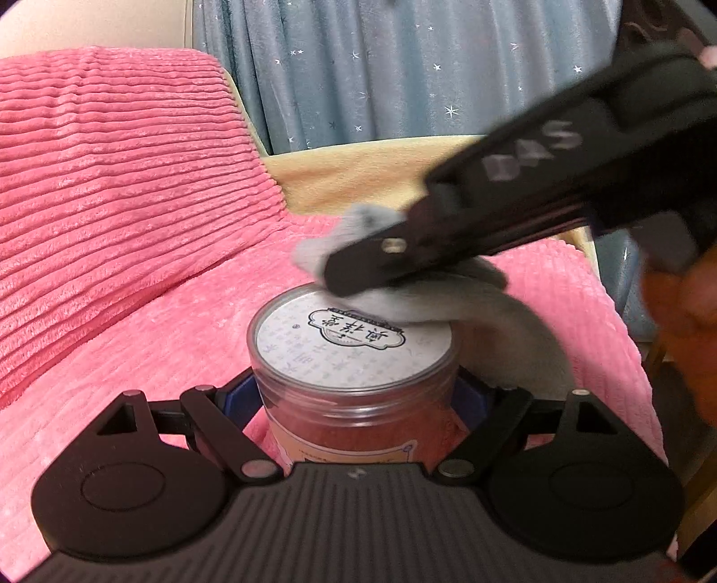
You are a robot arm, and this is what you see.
Comparing the point at x=307, y=395 and the pink ribbed cushion at x=112, y=180, the more distant object is the pink ribbed cushion at x=112, y=180.
In the comparison between the blue star-print curtain at x=381, y=67 and the white printed lid at x=354, y=341, the closer to the camera is the white printed lid.
Of the grey-blue fluffy cloth at x=426, y=296 and the point at x=345, y=84, the one farther from the camera is the point at x=345, y=84.
The depth of the point at x=170, y=348 is 10.4 inches.
Relative to the camera, the point at x=104, y=354 sits at a depth of 10.2 inches.
The depth of the point at x=364, y=363 is 3.7 inches.
The camera is separated from the point at x=321, y=364 by 3.7 inches.
Measured in 3D, the distance from the blue star-print curtain at x=381, y=67 to the white printed lid at x=354, y=341 is 28.4 inches.
